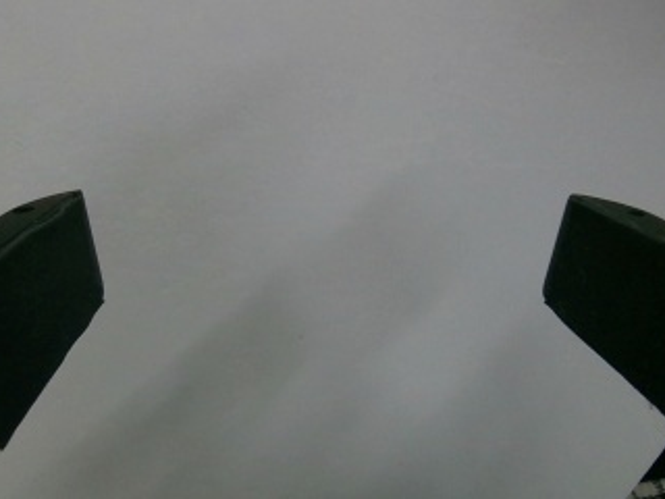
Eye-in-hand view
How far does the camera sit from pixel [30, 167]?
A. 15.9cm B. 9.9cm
A. 15.9cm
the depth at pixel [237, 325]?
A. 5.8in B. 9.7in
A. 5.8in
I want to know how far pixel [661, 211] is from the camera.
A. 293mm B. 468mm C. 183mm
C. 183mm
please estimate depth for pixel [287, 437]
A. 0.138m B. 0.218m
A. 0.138m
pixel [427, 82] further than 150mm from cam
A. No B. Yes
B. Yes
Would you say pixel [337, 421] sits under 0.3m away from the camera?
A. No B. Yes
B. Yes
